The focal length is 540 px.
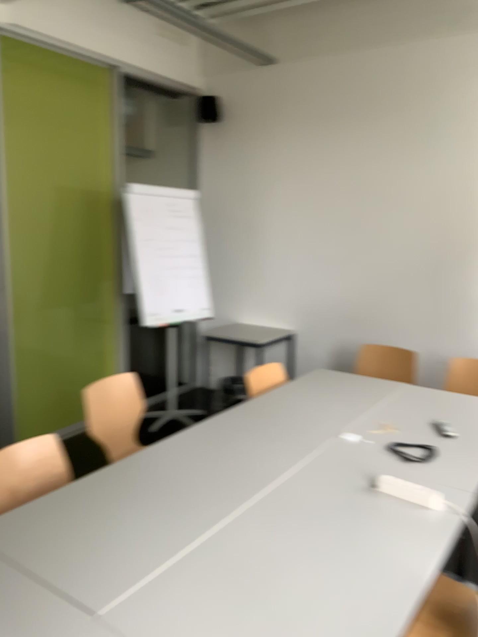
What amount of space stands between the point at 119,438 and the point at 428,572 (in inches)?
70.1

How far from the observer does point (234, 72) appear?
16.2 feet

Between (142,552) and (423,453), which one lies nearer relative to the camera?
(142,552)

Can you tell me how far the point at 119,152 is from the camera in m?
4.37

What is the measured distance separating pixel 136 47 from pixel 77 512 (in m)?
3.75

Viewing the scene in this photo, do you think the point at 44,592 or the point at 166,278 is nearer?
the point at 44,592

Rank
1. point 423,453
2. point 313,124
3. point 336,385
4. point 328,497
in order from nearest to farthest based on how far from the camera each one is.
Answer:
point 328,497
point 423,453
point 336,385
point 313,124

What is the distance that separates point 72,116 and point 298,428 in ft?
9.38

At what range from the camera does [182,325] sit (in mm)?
4250

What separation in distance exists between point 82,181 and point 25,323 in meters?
1.16

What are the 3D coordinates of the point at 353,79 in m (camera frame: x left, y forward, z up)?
(-0.93, 4.34, 1.88)

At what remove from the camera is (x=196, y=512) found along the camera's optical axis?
1701 mm

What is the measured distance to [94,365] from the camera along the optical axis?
14.3 ft

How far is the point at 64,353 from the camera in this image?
409cm

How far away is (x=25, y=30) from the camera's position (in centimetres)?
347

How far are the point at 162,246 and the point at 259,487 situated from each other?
2551 mm

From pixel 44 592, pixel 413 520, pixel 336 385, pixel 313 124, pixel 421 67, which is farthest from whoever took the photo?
pixel 313 124

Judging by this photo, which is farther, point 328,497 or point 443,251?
point 443,251

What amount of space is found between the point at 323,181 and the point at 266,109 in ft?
2.90

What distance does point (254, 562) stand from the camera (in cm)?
146

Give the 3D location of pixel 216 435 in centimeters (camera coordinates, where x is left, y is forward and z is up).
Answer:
(9, 234, -54)

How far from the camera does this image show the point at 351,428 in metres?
2.48

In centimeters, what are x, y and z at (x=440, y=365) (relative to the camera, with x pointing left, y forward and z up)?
(-158, 418, -42)
